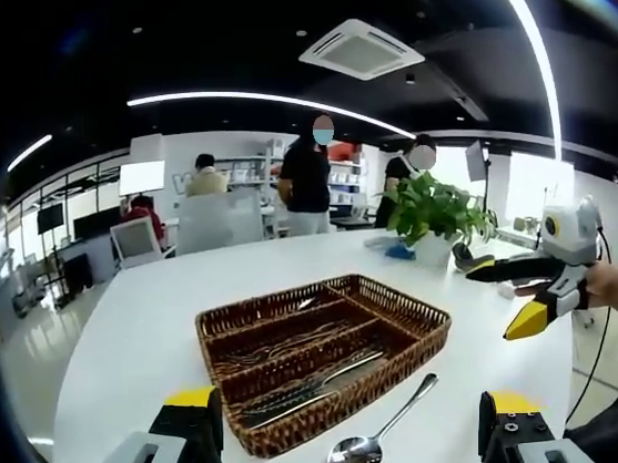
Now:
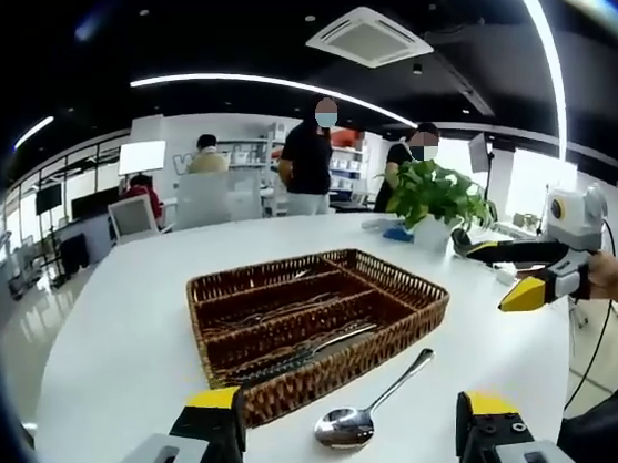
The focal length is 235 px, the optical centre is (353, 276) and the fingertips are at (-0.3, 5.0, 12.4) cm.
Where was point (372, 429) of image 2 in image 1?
[380, 455]
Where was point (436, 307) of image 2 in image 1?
[439, 332]
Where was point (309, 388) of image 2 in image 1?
[320, 419]
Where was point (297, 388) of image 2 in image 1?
[310, 421]
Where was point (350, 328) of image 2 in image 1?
[356, 357]
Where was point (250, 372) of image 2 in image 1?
[263, 405]
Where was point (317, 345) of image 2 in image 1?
[326, 376]
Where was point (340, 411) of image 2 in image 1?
[350, 440]
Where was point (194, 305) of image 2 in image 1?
[205, 341]
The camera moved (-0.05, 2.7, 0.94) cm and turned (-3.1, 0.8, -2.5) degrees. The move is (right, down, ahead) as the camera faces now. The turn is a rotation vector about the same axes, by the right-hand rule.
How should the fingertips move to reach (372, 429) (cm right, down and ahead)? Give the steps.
Match in image 1: (380, 455)
Lens distortion: too large to triangulate
Depth: about 17.3 cm
Right of the camera: about 1.6 cm
Down from the camera: about 13.3 cm
Offset = (right, down, depth) - fingertips = (1.6, 13.3, 17.3) - (-0.3, 5.0, 12.4) = (1.9, 8.3, 4.9) cm
Would closing now pinch that exact spot? no
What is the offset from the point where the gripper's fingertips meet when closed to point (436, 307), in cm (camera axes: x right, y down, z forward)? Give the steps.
Match in image 1: (439, 332)
Lens distortion: too large to triangulate
Depth: about 32.2 cm
Right of the camera: about 12.0 cm
Down from the camera: about 4.4 cm
Offset = (right, down, depth) - fingertips = (12.0, 4.4, 32.2) - (-0.3, 5.0, 12.4) = (12.3, -0.6, 19.8) cm
Would closing now pinch that exact spot? no
